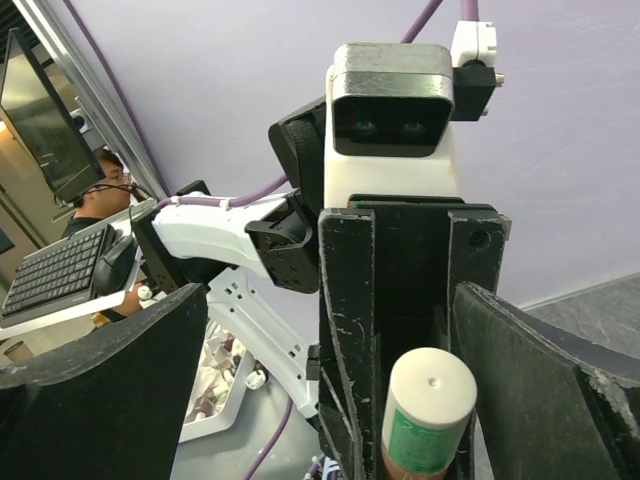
Q: quick q: pixel (195, 361) under 300 mm from the cam? True or false?
A: true
Q: Say the depth of pixel (427, 422). Use mm.
A: 109
Q: Quick one: depth of pixel (17, 196)? Use mm.
A: 4465
Q: Estimate how far from the lens pixel (599, 249) is. Use mm.
A: 703
Q: 60 mm — is pixel (390, 76) closer than that to the camera? True or false?
A: false
Q: I'd like the distance from the camera to pixel (22, 352). Use mm.
A: 4005
Q: From the camera, how far is pixel (284, 293)? Use mm.
A: 841
